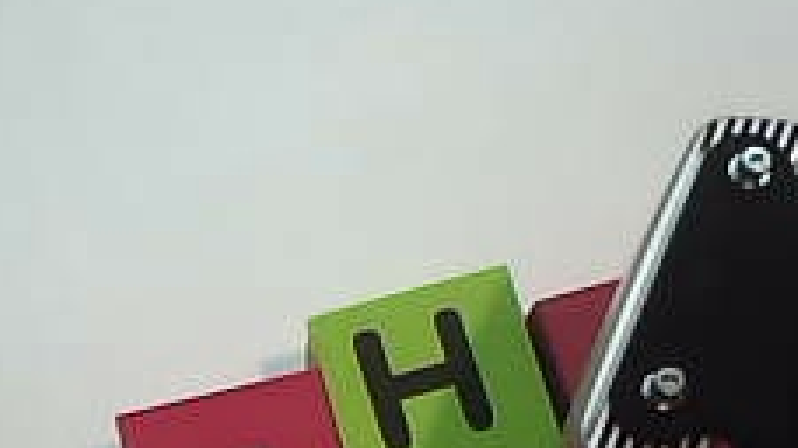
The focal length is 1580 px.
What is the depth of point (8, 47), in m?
0.45
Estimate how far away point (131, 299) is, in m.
0.43
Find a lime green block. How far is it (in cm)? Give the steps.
Pixel: (446, 418)
Edges: (342, 427), (540, 367)
Apparent size = √((540 − 342)² + (427 − 367)²) = 207 px
Real size ≈ 4.9 cm
Distance = focal length × real size ÷ apparent size = 1580 × 4.9 ÷ 207 = 37.4 cm
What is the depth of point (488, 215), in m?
0.44
